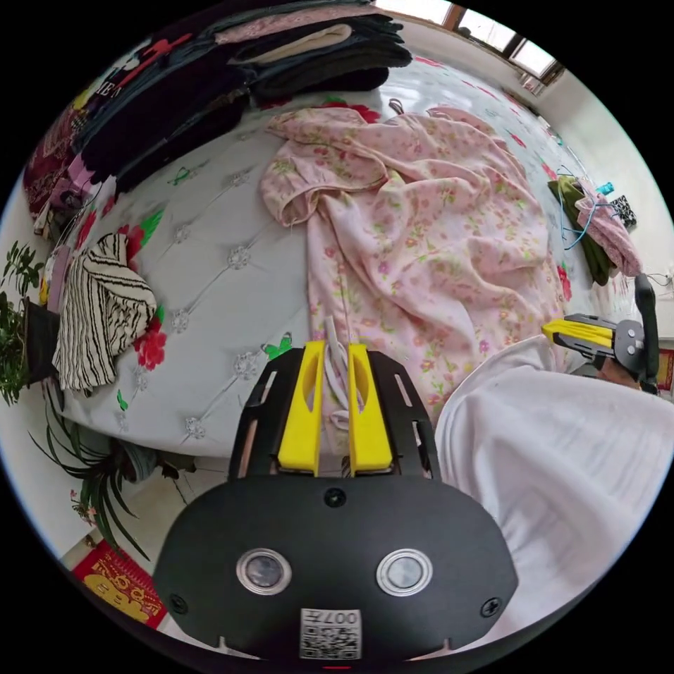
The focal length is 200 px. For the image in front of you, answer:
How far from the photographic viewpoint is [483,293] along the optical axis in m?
0.22

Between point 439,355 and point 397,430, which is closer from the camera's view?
point 397,430

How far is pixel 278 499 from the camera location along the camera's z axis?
1.69 inches

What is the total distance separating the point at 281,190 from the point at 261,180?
63 millimetres

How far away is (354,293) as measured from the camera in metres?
0.24

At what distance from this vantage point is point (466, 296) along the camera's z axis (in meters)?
0.23

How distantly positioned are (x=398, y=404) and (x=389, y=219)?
0.832 feet

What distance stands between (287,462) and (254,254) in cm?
26.3

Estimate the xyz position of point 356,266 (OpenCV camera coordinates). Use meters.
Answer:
(0.023, -0.086, 0.232)

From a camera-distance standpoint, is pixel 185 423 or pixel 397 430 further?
pixel 185 423

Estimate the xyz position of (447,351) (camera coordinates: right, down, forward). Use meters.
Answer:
(0.139, 0.017, 0.227)

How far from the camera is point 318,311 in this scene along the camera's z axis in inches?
9.27

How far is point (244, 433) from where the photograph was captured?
66 mm

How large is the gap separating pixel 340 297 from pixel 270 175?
0.734 feet

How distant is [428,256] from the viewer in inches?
9.31

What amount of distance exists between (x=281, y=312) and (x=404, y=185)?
26.0 centimetres

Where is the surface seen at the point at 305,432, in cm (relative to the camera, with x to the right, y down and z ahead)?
(-1.2, 3.6, 6.9)

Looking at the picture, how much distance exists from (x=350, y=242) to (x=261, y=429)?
22.9 centimetres

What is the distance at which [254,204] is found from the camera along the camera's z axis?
0.816 feet

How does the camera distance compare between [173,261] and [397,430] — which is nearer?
[397,430]

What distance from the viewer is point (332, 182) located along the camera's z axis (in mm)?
227
